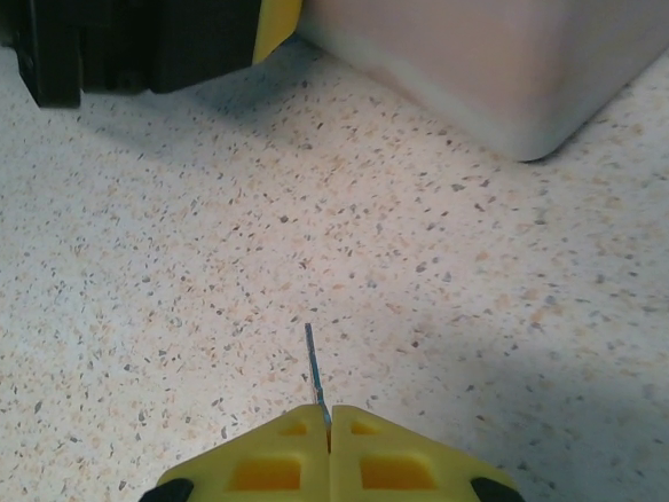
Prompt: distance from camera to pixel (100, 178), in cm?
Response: around 24.5 centimeters

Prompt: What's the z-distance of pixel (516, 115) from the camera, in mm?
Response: around 139 millimeters

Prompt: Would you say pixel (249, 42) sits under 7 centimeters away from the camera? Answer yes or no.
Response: no

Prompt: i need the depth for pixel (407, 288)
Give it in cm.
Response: around 15.9 centimeters

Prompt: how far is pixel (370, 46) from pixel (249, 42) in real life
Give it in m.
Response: around 0.049 meters

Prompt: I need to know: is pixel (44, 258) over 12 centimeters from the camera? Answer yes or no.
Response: yes

